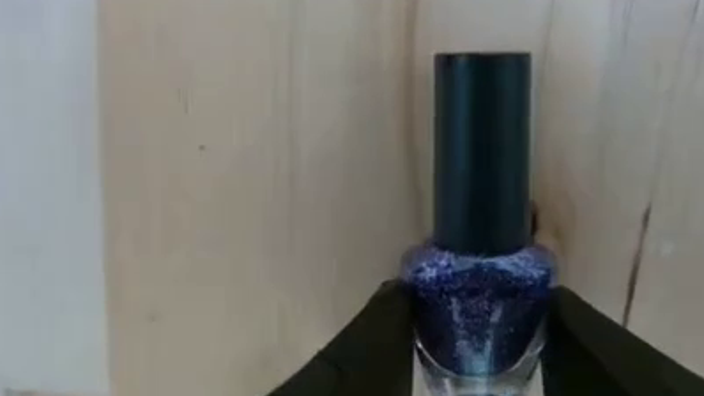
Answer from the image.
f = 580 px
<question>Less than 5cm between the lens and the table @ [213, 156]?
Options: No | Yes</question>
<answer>No</answer>
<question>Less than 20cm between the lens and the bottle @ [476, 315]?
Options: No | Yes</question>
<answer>Yes</answer>
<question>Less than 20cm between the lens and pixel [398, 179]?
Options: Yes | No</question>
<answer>Yes</answer>
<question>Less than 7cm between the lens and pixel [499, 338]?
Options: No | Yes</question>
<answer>No</answer>
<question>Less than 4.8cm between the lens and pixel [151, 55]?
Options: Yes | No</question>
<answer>No</answer>
